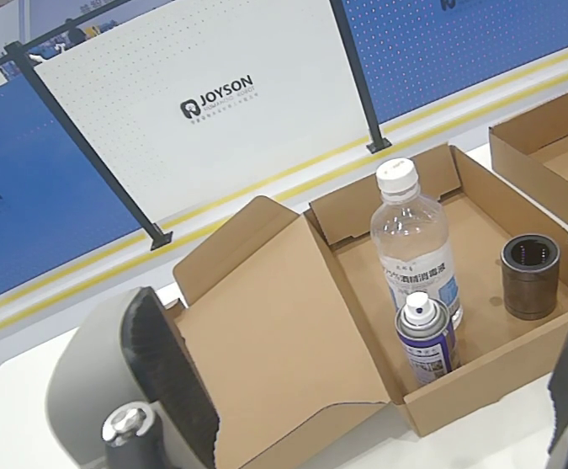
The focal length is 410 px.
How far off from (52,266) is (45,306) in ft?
0.87

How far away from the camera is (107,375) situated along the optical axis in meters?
0.10

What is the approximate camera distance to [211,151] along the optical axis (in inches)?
98.78

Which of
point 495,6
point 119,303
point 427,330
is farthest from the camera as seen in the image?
point 495,6

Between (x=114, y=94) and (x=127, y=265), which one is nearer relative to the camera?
(x=114, y=94)

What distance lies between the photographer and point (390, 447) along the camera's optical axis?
31.8 cm

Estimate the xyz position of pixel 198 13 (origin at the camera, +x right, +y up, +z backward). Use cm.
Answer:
(-40.2, 106.0, -217.5)

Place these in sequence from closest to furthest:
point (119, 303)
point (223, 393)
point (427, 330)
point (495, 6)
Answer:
1. point (119, 303)
2. point (427, 330)
3. point (223, 393)
4. point (495, 6)

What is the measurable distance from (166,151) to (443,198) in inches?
85.19

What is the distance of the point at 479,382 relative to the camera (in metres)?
0.28

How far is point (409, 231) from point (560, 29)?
2.78 metres

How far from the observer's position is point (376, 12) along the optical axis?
2.20 metres

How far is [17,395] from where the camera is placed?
0.61m

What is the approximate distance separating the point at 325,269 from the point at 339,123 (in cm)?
218.8

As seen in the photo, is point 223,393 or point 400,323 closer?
point 400,323

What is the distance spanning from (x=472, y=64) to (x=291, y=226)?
235.9 cm

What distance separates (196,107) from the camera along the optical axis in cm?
238.3

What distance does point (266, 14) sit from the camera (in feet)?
7.18

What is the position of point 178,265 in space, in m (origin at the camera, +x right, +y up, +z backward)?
(-0.137, -0.043, -0.568)

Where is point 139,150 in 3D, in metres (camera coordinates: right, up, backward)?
(-0.782, 0.452, -2.467)

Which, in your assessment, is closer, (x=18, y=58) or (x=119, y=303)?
(x=119, y=303)

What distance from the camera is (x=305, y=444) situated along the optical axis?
28.0 centimetres

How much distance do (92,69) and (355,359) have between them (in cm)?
234.5
